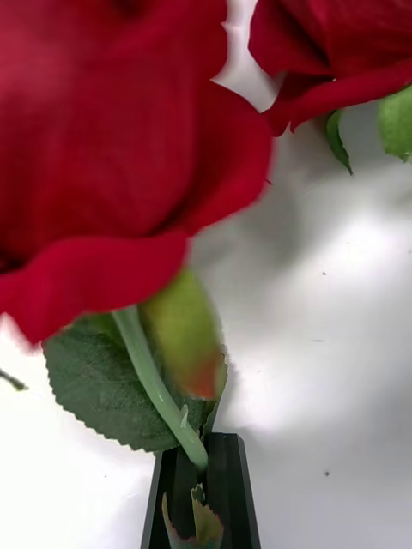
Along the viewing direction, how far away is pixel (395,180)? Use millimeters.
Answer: 101 mm
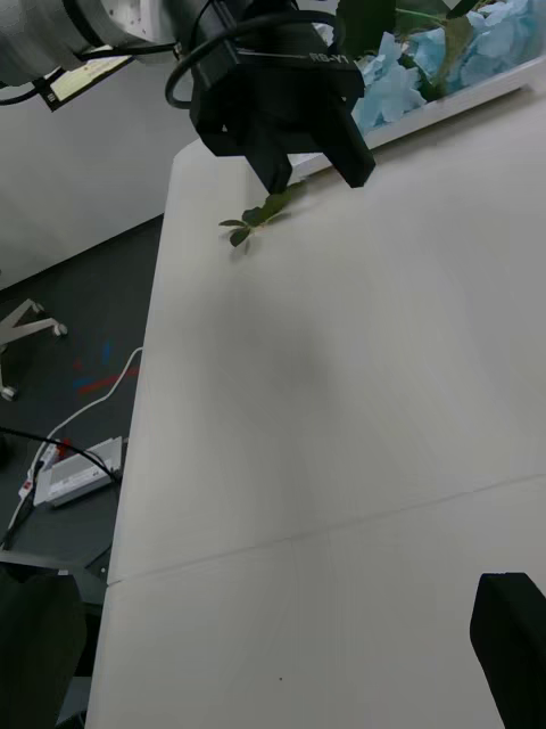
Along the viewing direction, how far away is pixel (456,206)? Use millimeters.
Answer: 473 mm
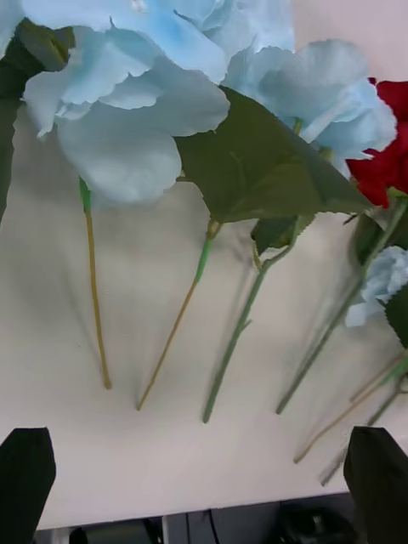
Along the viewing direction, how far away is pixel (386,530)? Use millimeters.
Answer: 81 mm
